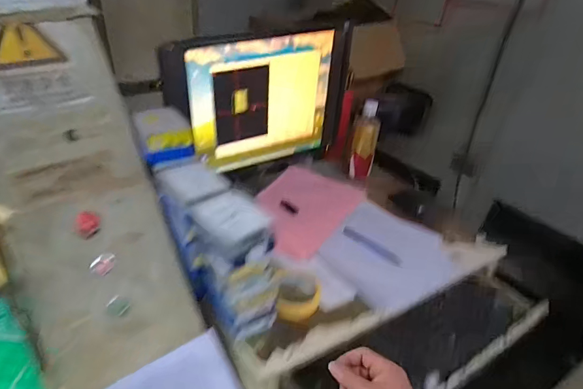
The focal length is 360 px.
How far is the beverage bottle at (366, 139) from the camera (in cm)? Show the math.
Endpoints: (372, 98), (358, 179)
True span ≈ 20.7 cm
Span in the image = sqrt((372 - 358)^2 + (179 - 98)^2) = 82 px
Depth = focal length * true span / span in the image = 360 * 20.7 / 82 = 90.9 cm
